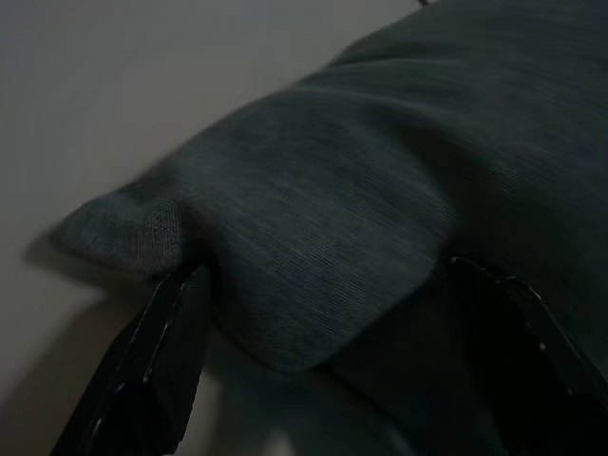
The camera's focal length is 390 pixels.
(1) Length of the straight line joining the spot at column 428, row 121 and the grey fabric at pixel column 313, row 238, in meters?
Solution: 0.044
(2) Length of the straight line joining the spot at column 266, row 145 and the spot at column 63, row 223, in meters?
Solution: 0.067
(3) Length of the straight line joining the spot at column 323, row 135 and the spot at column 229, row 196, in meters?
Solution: 0.031
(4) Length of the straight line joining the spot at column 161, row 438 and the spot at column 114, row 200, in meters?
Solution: 0.064
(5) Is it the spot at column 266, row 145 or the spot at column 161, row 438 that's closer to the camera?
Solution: spot at column 161, row 438
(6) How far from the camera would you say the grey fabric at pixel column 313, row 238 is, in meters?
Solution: 0.099
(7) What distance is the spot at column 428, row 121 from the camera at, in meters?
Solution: 0.104
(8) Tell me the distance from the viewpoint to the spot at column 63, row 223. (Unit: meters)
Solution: 0.119
